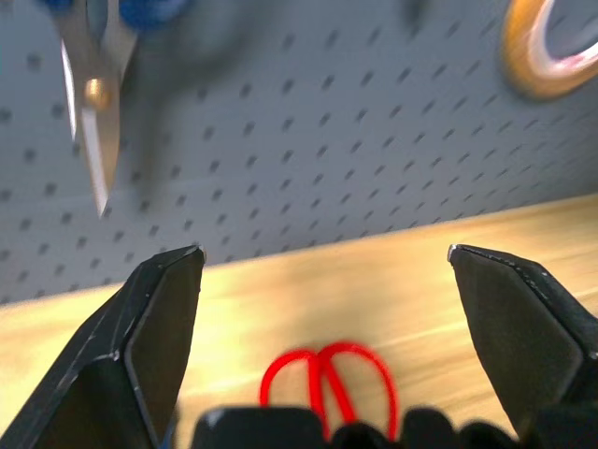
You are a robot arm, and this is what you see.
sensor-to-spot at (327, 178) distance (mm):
273
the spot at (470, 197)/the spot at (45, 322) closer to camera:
spot at (45, 322)
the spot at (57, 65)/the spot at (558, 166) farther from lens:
spot at (558, 166)
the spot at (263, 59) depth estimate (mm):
195
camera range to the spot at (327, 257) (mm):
322
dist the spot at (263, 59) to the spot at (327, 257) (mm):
177
